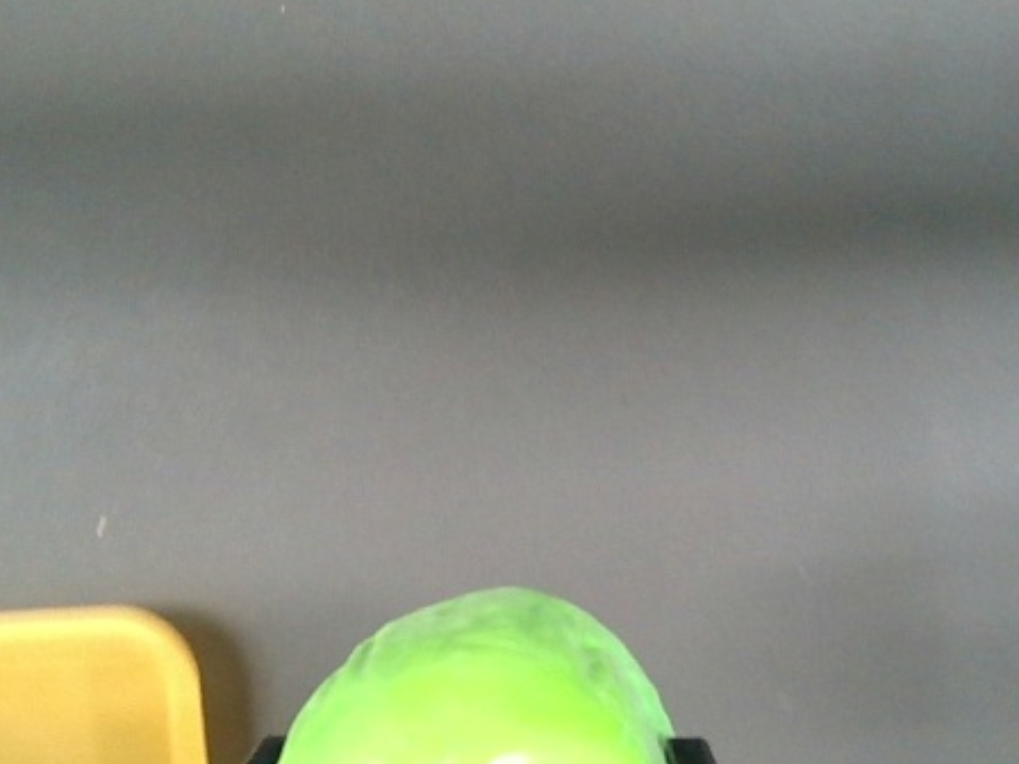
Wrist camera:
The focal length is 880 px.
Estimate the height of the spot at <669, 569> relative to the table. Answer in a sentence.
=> It's 0.0cm up.
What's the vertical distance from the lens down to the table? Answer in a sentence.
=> The camera is at 40.7cm.
